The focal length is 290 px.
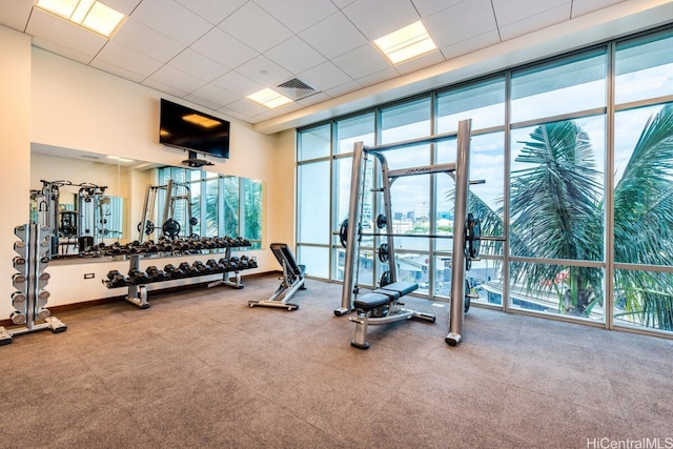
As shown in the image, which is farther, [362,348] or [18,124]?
[18,124]

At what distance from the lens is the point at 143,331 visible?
3.27 metres

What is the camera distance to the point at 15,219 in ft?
11.2

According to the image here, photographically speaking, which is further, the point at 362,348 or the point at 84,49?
the point at 84,49

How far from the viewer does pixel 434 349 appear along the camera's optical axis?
2.88m

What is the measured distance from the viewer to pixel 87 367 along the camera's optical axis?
7.98ft

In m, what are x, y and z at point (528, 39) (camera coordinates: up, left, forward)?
(2.26, -2.34, 3.50)

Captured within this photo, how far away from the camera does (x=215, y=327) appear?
135 inches

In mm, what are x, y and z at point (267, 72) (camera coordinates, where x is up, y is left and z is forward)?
(2348, 1061, 4422)

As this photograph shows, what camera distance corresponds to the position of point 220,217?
6086 mm

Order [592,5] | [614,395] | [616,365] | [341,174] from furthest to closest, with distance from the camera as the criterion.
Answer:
[341,174] → [592,5] → [616,365] → [614,395]

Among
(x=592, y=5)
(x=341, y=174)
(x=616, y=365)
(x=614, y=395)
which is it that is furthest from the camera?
(x=341, y=174)

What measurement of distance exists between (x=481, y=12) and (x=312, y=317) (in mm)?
4113

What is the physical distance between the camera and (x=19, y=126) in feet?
11.3

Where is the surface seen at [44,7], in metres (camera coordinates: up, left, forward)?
(2.34, 3.15, 3.10)

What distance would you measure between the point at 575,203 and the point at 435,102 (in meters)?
2.55

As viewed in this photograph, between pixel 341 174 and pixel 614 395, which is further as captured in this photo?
pixel 341 174

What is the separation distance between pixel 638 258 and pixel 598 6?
2860 millimetres

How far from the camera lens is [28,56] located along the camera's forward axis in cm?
350

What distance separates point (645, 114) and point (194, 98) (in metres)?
6.68

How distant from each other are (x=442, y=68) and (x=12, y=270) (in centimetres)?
615

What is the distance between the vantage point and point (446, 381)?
2.29 m

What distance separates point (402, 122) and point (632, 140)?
315 centimetres
